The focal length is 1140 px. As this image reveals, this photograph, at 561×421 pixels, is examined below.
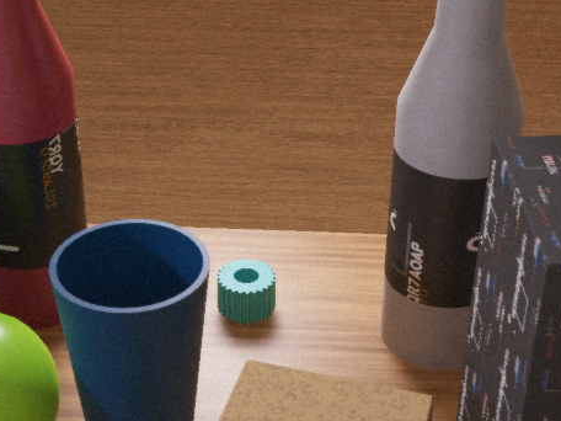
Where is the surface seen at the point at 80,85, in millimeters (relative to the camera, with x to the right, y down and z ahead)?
(-425, -265, 2414)

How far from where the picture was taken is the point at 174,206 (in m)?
2.02

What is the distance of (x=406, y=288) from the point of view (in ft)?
1.90

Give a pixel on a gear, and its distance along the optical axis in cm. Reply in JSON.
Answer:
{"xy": [246, 291], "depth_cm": 61.5}

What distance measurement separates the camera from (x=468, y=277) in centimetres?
56.5

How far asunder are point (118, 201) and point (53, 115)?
1.49 m

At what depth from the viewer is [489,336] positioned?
456mm

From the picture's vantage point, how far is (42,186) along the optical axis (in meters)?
0.57

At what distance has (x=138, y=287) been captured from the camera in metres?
0.54

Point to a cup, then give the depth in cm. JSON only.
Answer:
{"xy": [134, 346], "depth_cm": 47.8}

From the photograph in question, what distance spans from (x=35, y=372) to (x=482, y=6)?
25.3 centimetres

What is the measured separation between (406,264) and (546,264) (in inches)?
7.84

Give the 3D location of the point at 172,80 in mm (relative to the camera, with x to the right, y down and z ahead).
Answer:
(-230, -278, 2439)

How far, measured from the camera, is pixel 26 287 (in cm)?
60.1

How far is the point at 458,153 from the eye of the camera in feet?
1.73

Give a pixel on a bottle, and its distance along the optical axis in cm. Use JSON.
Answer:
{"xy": [15, 118], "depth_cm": 54.7}
